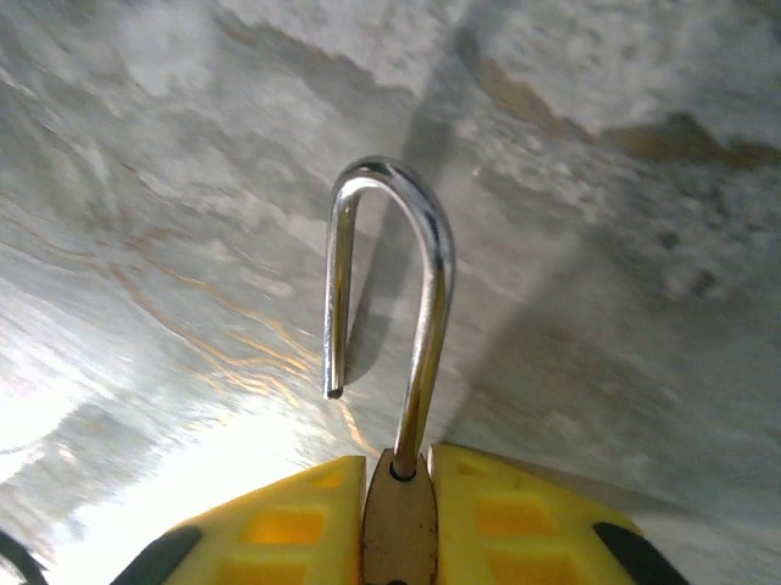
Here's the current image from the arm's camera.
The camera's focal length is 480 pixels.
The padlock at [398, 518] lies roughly 0.016 m from the fingertips.
